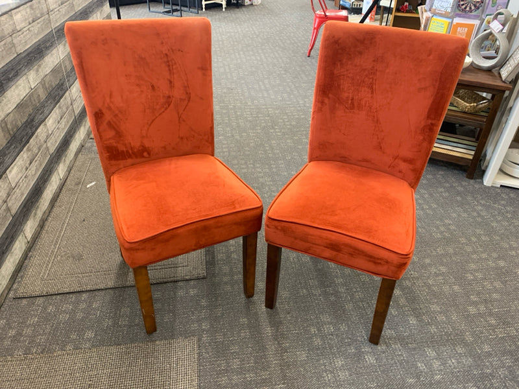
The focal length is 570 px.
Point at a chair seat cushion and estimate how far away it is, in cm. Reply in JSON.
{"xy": [179, 207], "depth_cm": 181.3}
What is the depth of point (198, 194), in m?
1.865
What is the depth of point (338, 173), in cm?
199.5
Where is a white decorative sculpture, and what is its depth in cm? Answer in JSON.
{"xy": [501, 42], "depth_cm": 254.9}
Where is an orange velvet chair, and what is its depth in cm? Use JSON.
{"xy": [366, 153], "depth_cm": 202.7}
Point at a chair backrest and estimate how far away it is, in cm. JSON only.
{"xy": [145, 87], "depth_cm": 193.9}
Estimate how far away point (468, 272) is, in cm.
221.8
